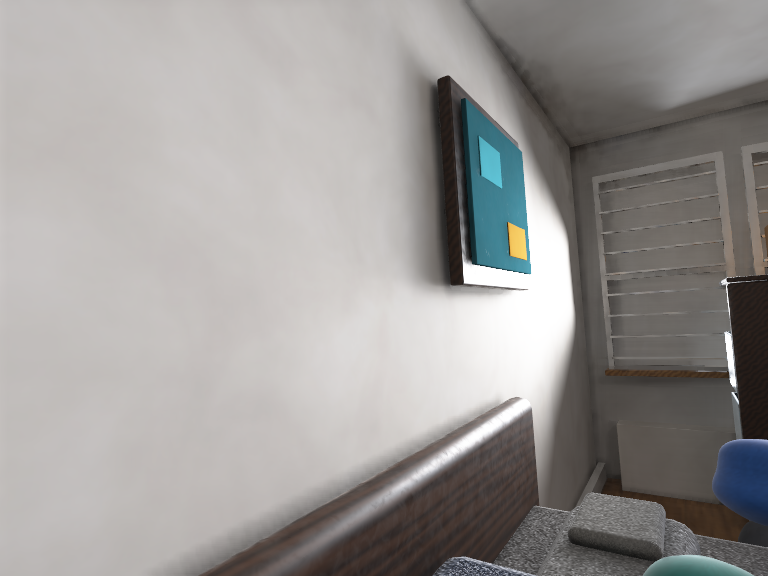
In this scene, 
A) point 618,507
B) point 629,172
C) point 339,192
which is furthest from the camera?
point 629,172

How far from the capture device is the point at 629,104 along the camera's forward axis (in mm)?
3014

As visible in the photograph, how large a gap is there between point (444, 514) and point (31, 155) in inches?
43.16

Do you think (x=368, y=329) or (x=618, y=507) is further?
(x=618, y=507)

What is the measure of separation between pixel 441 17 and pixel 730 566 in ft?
5.922

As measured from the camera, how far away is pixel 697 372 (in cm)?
307.2

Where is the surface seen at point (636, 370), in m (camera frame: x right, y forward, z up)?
(1.858, 3.289, -0.607)

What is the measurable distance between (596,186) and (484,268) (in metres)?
2.377

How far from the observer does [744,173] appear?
301.6 cm

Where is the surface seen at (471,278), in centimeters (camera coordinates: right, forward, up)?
(30.4, 155.1, 3.3)

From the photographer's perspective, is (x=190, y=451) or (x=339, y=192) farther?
(x=339, y=192)

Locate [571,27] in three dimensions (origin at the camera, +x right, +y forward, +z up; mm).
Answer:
(903, 2153, 1255)

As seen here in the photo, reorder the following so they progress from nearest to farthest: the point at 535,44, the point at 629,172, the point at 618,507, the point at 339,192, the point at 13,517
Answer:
the point at 13,517 → the point at 339,192 → the point at 618,507 → the point at 535,44 → the point at 629,172

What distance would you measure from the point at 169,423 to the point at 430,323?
88.2 cm

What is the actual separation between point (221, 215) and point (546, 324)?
225.3 centimetres

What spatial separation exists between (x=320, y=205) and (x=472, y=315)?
0.893 m

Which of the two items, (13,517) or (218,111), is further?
(218,111)

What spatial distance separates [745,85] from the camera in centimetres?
283.5

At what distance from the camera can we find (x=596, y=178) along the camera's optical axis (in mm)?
3520

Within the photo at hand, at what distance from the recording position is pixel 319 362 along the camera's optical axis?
97.4cm

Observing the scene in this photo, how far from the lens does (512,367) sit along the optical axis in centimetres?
205.5

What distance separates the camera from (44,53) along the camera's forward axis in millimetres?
584

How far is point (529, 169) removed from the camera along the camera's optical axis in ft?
8.558
